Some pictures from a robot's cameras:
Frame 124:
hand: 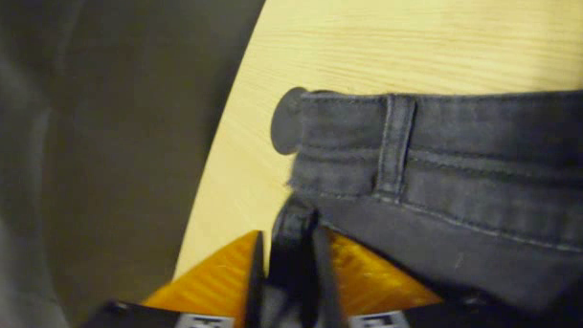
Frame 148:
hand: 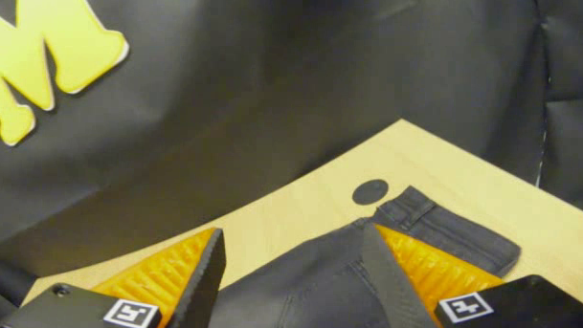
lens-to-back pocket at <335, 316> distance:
28.3 cm
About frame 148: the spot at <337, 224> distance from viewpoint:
42.4 cm
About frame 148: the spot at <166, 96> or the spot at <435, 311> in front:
The spot at <435, 311>
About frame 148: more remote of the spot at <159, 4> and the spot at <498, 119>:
The spot at <498, 119>
